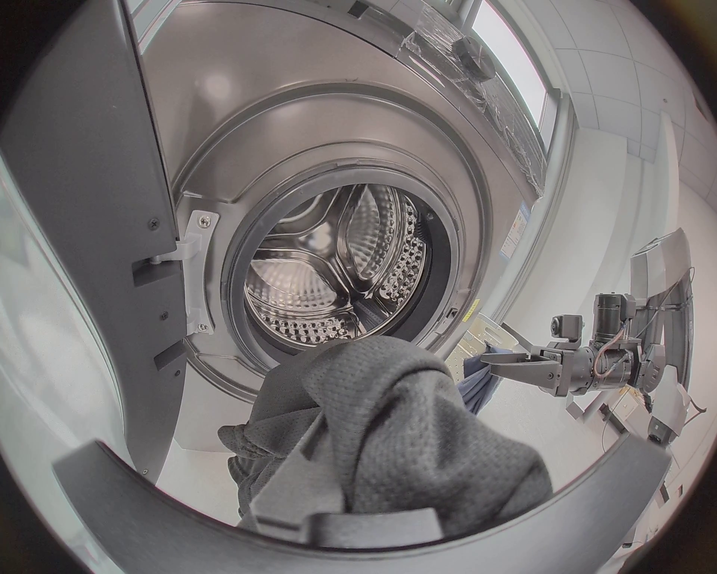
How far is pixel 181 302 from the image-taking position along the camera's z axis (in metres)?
0.12

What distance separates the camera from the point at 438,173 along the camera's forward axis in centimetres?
19.3

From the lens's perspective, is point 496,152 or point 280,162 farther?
point 496,152

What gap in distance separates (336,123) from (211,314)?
21.6 centimetres

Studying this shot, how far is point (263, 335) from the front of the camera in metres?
0.27

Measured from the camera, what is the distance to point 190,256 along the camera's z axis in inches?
4.93

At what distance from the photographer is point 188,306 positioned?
0.500 ft

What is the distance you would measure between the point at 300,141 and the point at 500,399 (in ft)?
4.53

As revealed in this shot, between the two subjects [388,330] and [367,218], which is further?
[367,218]

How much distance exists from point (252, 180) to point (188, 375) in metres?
0.24

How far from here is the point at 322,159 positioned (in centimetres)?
14.5

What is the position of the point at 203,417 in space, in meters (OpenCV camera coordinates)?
(-0.253, 0.214, 0.226)

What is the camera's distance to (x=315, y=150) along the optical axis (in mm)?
140

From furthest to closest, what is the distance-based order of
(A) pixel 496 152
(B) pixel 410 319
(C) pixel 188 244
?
(B) pixel 410 319 > (A) pixel 496 152 > (C) pixel 188 244

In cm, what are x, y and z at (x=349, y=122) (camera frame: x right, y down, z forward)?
(-0.7, -14.2, 13.6)

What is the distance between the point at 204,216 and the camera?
0.13 m

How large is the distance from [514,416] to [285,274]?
1.26 metres

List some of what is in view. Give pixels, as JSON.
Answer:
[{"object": "fabric", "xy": [402, 434]}]
